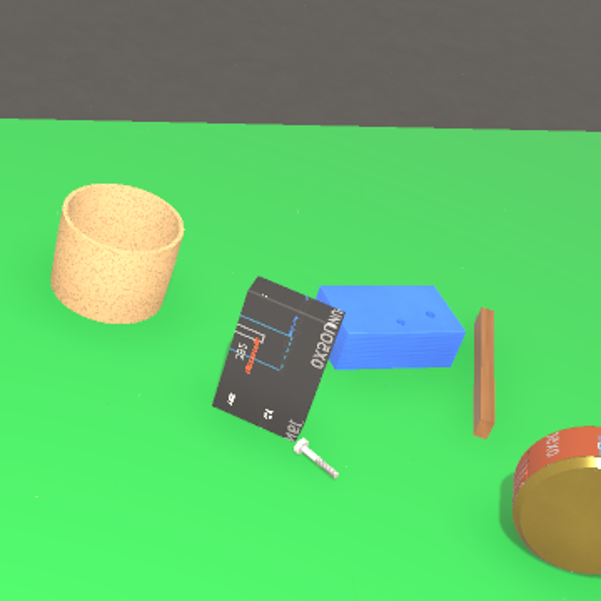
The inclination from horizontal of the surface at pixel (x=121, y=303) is 88°.
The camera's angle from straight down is 56°.
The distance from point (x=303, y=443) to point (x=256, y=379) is 4.6 centimetres.
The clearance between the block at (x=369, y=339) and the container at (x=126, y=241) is 9.8 centimetres.
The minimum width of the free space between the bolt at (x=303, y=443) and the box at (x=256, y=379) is 0.5 centimetres.
